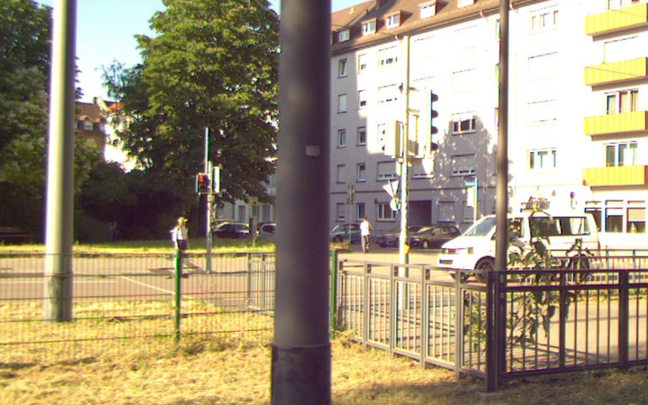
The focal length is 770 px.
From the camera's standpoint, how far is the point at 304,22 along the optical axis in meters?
4.46

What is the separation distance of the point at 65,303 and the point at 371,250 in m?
3.71

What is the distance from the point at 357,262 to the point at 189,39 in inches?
1262

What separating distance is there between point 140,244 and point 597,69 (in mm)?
28207

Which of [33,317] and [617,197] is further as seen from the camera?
[617,197]

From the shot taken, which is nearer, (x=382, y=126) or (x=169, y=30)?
(x=382, y=126)

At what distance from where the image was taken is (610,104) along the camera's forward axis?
4321cm

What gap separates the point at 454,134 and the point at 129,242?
30434 millimetres

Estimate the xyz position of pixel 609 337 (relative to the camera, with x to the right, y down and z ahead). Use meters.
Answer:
(2.60, 1.18, 6.73)

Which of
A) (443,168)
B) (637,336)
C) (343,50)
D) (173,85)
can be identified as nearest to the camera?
(637,336)

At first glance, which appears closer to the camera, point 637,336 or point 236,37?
point 637,336

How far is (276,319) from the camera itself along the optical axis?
27.3 ft

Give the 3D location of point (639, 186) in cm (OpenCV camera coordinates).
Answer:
(1764, -84, 4134)

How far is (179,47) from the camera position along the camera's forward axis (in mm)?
39574

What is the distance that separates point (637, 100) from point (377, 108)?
109 feet

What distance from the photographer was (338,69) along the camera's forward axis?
2575 inches

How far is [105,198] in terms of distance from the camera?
137ft

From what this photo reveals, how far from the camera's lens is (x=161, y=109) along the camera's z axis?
40.1 m

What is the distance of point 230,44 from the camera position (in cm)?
4049

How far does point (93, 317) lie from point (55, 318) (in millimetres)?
441

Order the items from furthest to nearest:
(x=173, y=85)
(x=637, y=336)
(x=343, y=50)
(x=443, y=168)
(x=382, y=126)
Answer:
1. (x=343, y=50)
2. (x=443, y=168)
3. (x=173, y=85)
4. (x=382, y=126)
5. (x=637, y=336)

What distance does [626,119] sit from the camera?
4121 cm

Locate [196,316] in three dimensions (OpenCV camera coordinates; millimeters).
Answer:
(-1289, 1135, 8140)
